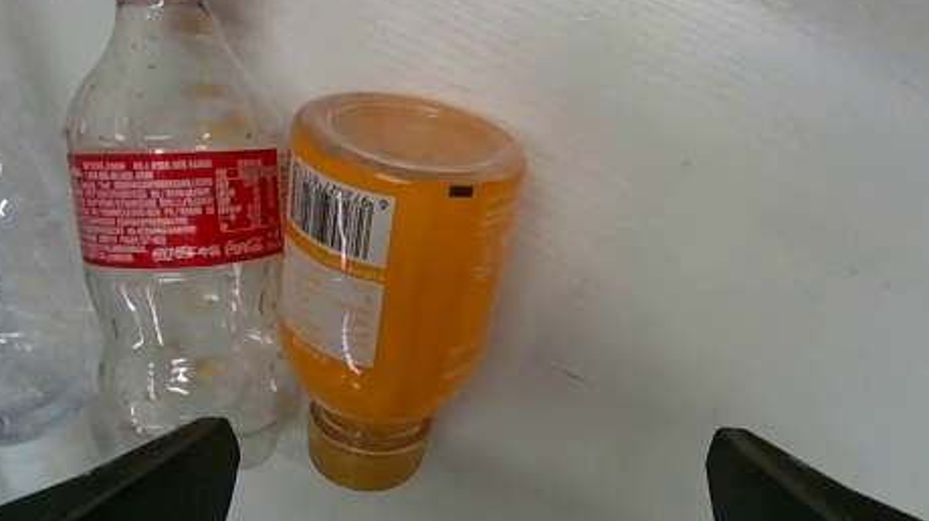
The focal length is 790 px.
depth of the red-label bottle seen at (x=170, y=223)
Around 21.3 cm.
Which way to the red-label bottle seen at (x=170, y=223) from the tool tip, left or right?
Left, judging by the image.
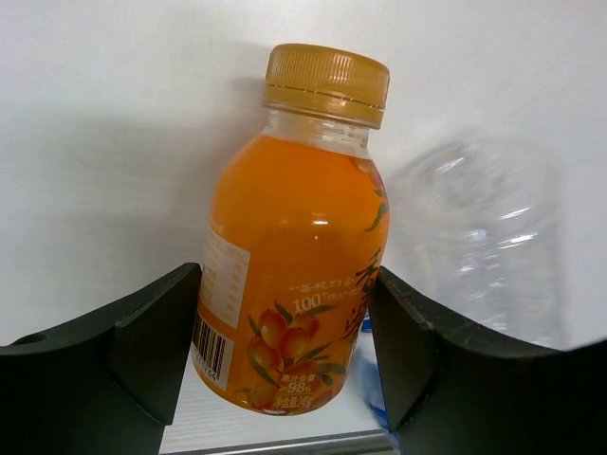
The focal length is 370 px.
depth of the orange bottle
Around 10.5 cm.
